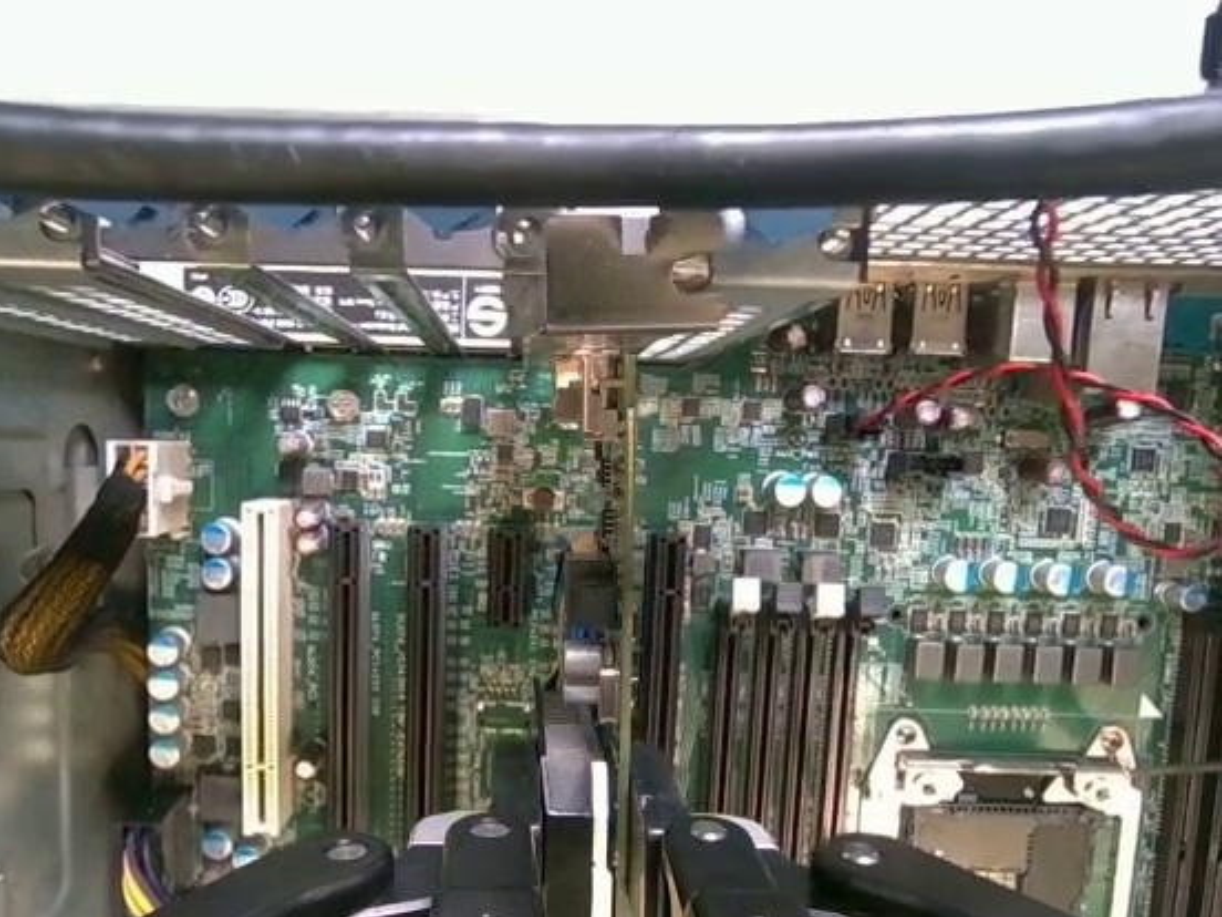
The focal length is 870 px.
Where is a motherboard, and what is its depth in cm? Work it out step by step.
Pixel: (899, 636)
Edges: (149, 587), (1182, 644)
Span in the image = sqrt((1182 - 149)**2 + (644 - 587)**2) = 1035 px
Real span ~ 27.4 cm
Distance from the camera = focal length * real span / span in the image = 870 * 27.4 / 1035 = 23.0 cm
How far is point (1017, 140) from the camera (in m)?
0.071
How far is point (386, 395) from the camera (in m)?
0.225
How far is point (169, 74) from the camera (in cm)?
7.1
